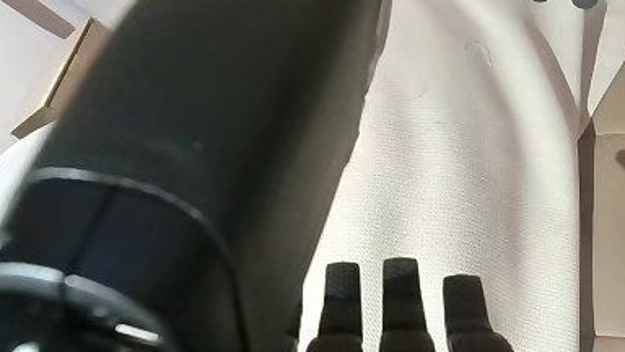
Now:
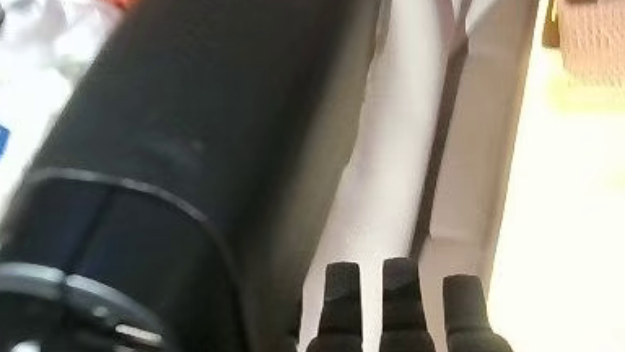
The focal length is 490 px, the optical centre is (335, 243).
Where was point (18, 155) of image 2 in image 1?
hidden
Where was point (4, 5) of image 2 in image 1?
hidden
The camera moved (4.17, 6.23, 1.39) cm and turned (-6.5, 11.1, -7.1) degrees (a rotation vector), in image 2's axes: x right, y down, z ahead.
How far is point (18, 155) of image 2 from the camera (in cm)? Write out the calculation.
Same point in image 1: hidden, so can't triangulate
Estimated depth ≈ 43.6 cm
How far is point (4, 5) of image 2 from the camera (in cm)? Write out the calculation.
Same point in image 1: hidden, so can't triangulate
Estimated depth ≈ 37.4 cm
